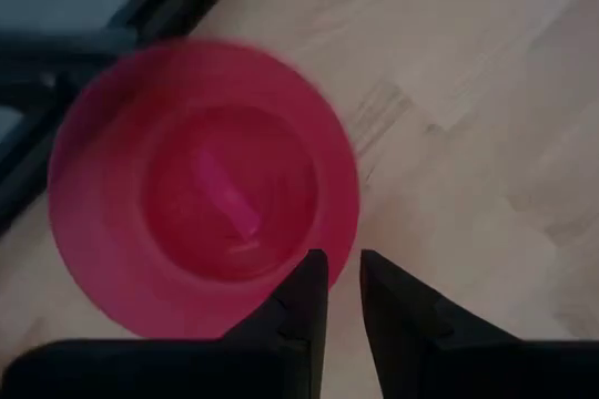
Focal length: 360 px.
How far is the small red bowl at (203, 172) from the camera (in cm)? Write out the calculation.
True span ≈ 15.3 cm
Opposite edges: (58, 248), (338, 121)
Span in the image = √((338 − 58)² + (248 − 121)²) = 307 px
Depth = focal length × true span ÷ span in the image = 360 × 15.3 ÷ 307 = 17.9 cm
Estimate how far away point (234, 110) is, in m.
0.176
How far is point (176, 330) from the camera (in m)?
0.179
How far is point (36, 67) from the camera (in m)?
0.150
